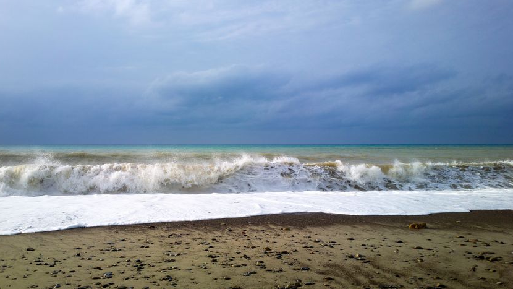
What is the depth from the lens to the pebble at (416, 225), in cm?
632.8
